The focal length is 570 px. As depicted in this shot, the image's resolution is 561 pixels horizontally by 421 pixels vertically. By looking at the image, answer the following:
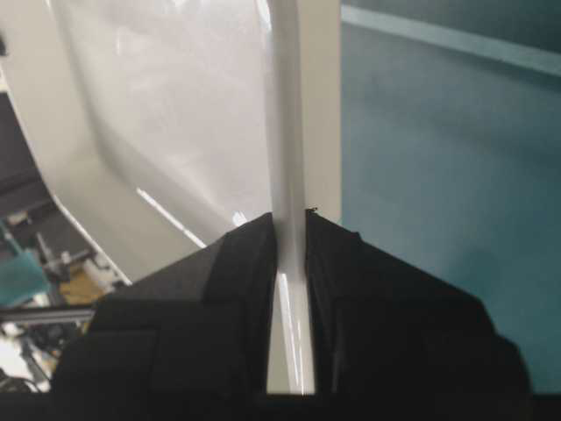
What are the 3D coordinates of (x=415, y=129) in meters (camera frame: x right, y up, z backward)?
(0.102, 0.066, -0.420)

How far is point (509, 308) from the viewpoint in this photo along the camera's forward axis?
42.3 cm

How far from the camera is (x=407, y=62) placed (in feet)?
1.295

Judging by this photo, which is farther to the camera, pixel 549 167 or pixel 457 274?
pixel 457 274

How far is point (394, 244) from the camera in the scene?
1.645ft

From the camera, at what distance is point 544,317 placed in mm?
400

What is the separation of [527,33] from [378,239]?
23.9 cm

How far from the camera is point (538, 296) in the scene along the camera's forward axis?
0.396m

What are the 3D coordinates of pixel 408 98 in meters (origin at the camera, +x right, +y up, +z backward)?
(0.094, 0.086, -0.407)

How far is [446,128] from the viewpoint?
1.282 feet

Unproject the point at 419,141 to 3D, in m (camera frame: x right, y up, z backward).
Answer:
(0.105, 0.057, -0.422)

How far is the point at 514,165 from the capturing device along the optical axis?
36.4 cm

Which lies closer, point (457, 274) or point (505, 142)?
point (505, 142)

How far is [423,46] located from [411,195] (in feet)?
0.403

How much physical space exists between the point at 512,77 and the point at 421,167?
4.26 inches

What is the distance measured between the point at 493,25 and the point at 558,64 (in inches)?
1.78

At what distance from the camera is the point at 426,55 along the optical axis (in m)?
0.379

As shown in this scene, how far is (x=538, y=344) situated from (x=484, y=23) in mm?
232

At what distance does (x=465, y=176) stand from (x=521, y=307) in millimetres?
105

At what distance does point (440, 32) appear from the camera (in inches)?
14.27
